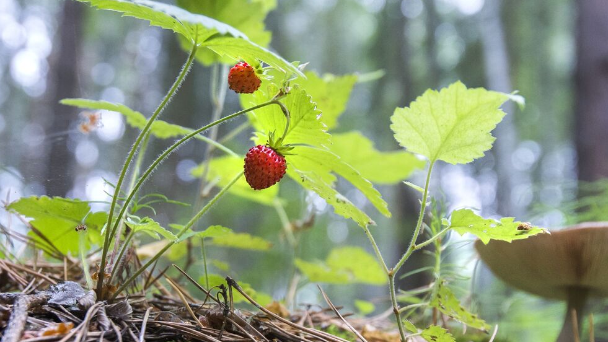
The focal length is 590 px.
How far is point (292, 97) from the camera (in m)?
0.155
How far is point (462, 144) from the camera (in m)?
0.163
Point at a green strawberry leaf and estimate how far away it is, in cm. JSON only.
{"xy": [189, 28], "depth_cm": 15.5}
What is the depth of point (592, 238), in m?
0.218
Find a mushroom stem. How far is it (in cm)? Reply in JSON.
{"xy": [566, 335], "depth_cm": 24.6}
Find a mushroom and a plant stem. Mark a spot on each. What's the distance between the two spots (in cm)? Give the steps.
Mushroom: at (576, 271), depth ≈ 24.0 cm
Plant stem: at (129, 162), depth ≈ 14.9 cm
Gap across the image ≈ 15.7 cm
Depth gap = 24.0 − 14.9 = 9.1 cm
Distance = √(gap across the image² + depth gap²) = √(15.7² + 9.1²) = 18.1 cm
